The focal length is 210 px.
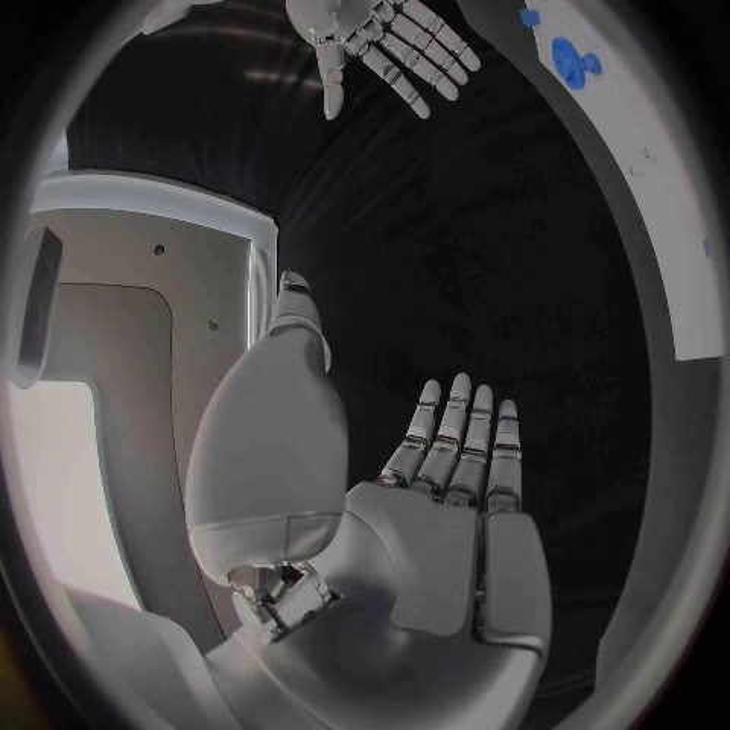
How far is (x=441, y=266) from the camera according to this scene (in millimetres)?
609

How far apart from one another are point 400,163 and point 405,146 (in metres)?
0.072

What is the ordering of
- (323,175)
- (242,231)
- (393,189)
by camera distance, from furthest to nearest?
(242,231)
(323,175)
(393,189)

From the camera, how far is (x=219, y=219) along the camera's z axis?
1281mm

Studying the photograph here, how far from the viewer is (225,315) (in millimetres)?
1319

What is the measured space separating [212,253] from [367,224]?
1313 millimetres

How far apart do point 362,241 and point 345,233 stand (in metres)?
0.137

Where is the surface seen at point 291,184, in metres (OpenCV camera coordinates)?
(-0.604, -1.145, 1.321)

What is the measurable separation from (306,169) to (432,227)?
116.3 centimetres

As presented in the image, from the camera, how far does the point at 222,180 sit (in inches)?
44.39

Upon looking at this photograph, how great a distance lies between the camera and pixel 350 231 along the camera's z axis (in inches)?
35.26

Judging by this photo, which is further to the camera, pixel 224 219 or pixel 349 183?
pixel 224 219

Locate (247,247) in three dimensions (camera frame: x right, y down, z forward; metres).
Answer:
(-0.997, -0.791, 1.425)

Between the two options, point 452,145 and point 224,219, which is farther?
point 224,219

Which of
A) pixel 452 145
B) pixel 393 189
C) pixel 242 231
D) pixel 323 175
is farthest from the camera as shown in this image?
pixel 242 231

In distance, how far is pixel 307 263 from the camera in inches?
45.34

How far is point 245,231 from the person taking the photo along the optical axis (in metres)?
1.413

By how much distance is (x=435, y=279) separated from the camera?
0.616m

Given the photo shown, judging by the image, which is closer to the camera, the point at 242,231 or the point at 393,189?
the point at 393,189

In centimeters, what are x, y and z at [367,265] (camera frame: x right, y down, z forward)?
(-0.4, -33.7, 81.9)

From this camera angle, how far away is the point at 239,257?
1391mm

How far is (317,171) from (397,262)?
3.119 ft

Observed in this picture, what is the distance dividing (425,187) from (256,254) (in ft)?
4.653
